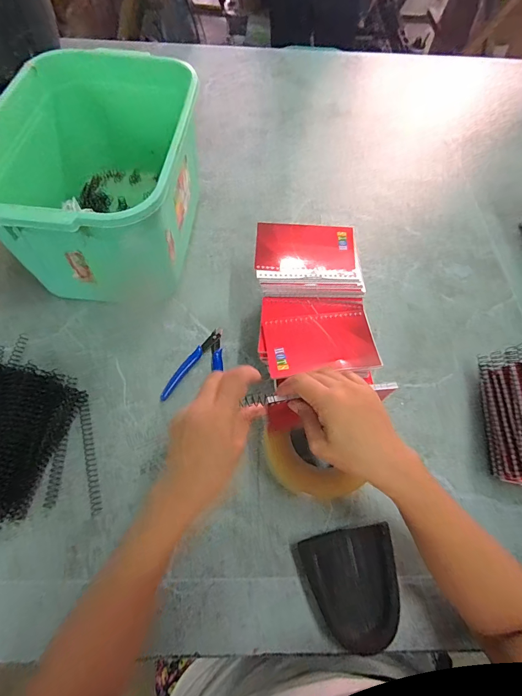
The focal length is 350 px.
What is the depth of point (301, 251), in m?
0.462
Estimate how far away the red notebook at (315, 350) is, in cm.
42.5
